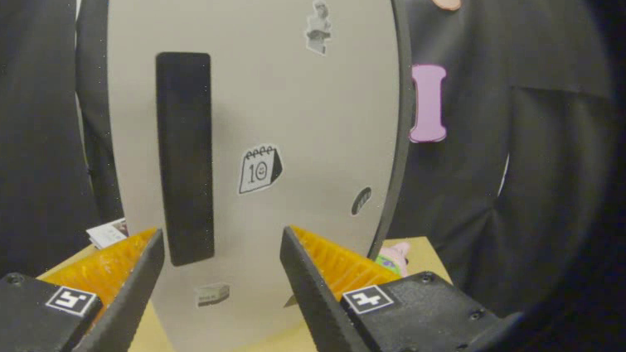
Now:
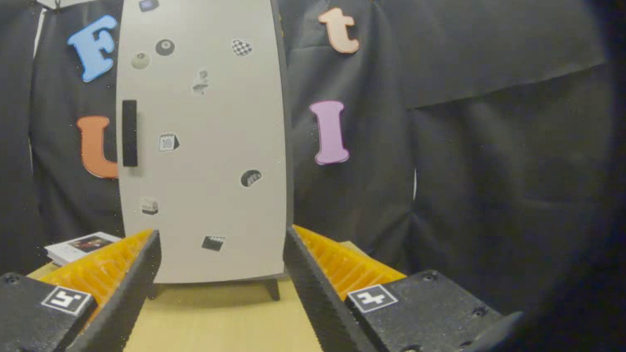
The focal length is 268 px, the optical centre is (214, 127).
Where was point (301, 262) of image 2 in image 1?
on the gripper
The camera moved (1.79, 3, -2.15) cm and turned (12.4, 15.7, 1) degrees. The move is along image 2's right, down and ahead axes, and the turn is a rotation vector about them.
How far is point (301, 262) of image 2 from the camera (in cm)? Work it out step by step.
Same point in image 1: it moves with the camera, so can't triangulate
Estimated depth ≈ 11.0 cm
